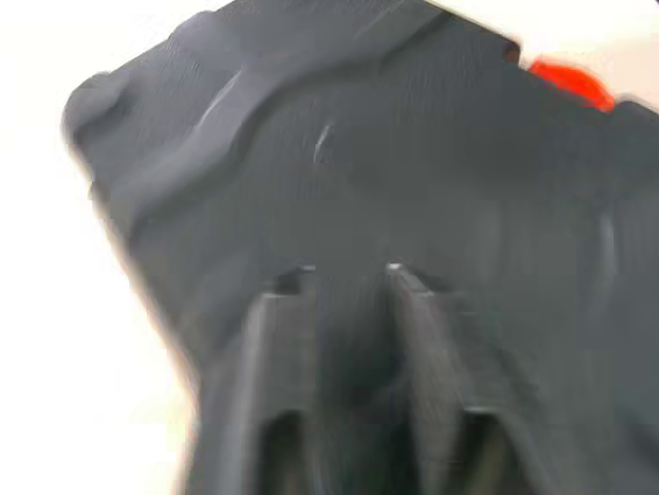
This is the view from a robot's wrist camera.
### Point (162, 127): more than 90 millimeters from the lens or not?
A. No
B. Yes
B.

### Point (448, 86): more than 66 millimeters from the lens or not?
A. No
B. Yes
B.

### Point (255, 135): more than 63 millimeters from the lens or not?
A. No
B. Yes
B.

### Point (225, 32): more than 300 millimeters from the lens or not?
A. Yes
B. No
B.

